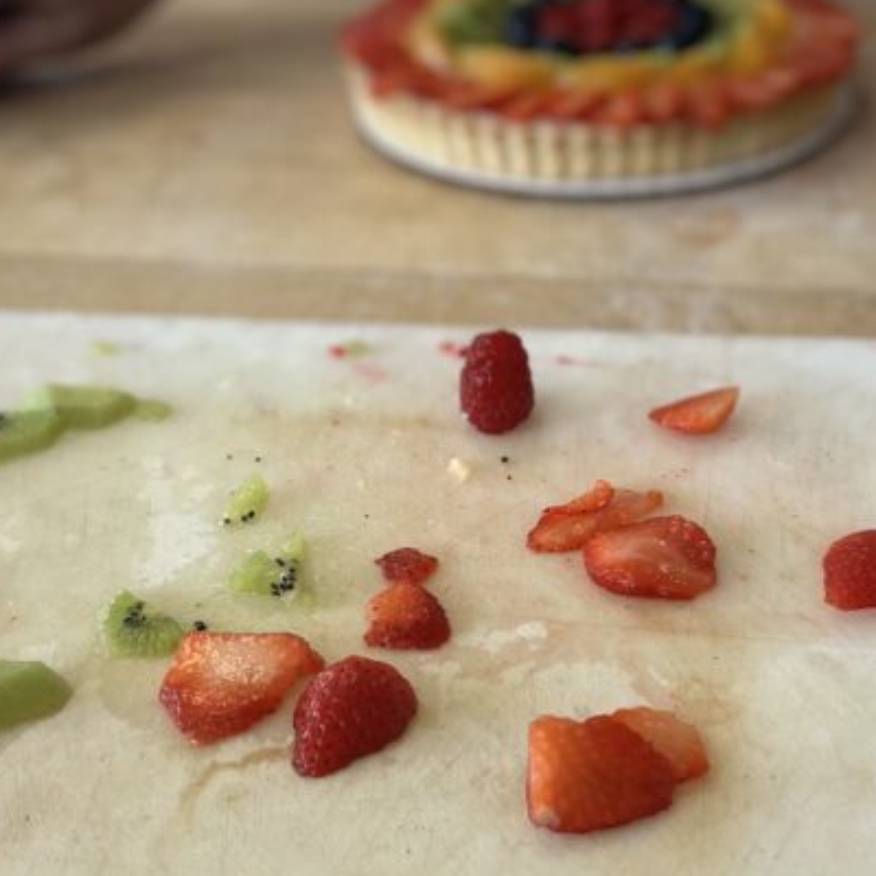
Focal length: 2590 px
viewer distance to the fruit tart (feet): 4.1
